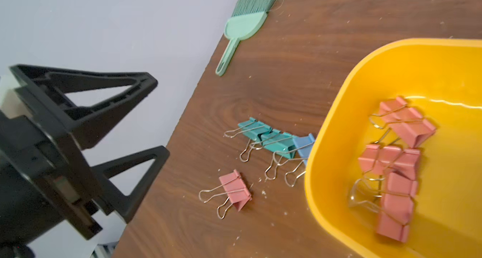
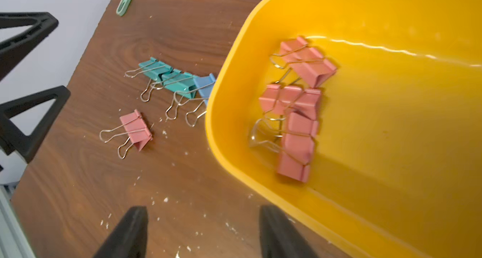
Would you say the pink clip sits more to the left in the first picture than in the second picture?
No
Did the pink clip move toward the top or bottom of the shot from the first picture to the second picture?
Top
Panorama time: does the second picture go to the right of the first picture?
Yes
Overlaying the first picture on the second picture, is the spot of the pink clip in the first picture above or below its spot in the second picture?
Below
